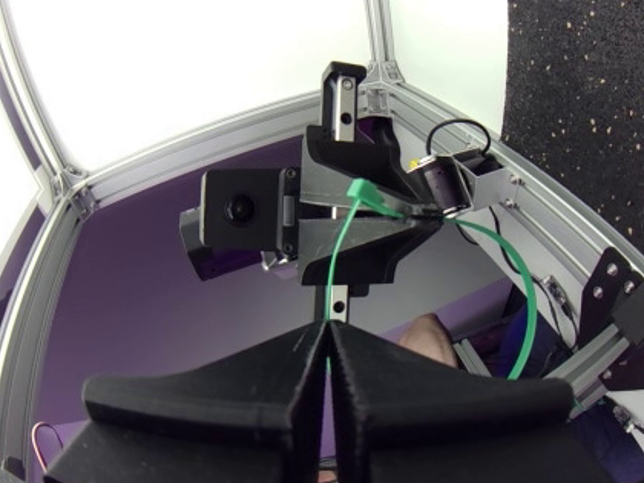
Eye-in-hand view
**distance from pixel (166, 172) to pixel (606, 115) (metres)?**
0.75

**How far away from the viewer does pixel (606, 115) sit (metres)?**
0.25

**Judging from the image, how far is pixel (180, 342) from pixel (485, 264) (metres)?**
1.47

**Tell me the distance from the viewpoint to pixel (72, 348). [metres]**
1.40

